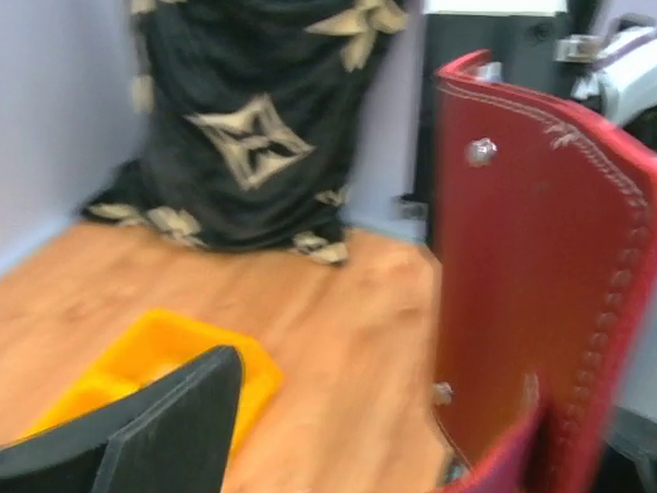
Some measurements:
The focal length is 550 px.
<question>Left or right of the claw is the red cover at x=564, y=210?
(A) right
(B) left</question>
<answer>A</answer>
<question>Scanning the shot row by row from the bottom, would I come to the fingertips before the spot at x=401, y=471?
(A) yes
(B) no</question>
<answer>B</answer>
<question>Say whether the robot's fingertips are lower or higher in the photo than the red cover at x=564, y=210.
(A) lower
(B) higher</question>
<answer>A</answer>
